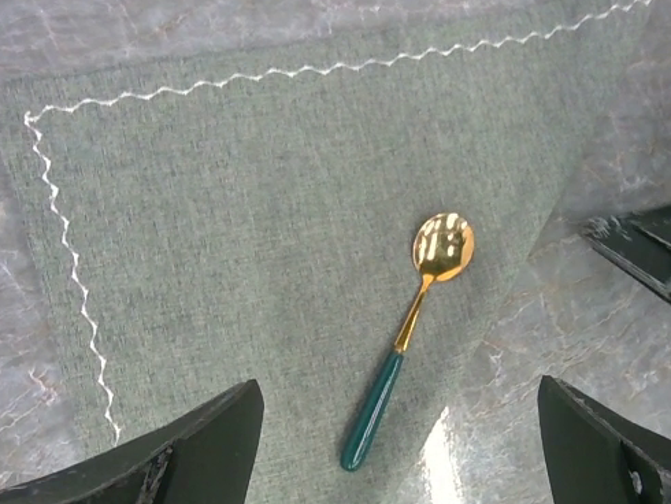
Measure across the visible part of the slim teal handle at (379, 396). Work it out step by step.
Real span: about 8.3 cm
Endpoints: (346, 468), (399, 354)
Span in the image = sqrt((399 - 346)^2 + (468 - 354)^2) = 126 px
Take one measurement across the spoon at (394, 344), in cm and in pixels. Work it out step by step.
Real span: about 17.9 cm
Endpoints: (342, 449), (459, 215)
Span in the image = sqrt((459 - 342)^2 + (449 - 215)^2) = 262 px
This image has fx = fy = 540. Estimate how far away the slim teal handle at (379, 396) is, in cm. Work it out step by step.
Depth = focal length * real span / span in the image = 540 * 8.3 / 126 = 35.6 cm
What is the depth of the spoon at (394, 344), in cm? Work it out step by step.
Depth = focal length * real span / span in the image = 540 * 17.9 / 262 = 36.9 cm
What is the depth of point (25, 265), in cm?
31.8
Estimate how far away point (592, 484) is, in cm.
10.8
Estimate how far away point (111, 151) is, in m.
0.330
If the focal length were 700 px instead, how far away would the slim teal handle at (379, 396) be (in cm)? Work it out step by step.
Depth = focal length * real span / span in the image = 700 * 8.3 / 126 = 46.1 cm
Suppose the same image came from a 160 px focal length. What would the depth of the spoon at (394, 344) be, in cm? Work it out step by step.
Depth = focal length * real span / span in the image = 160 * 17.9 / 262 = 10.9 cm
